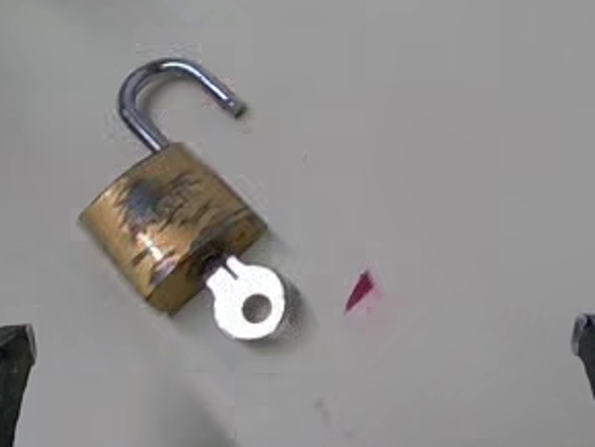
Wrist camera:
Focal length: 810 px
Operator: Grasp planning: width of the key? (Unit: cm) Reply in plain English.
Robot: 1.5 cm, roughly.
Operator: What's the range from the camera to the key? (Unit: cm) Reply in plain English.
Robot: It's roughly 14.0 cm from the lens.
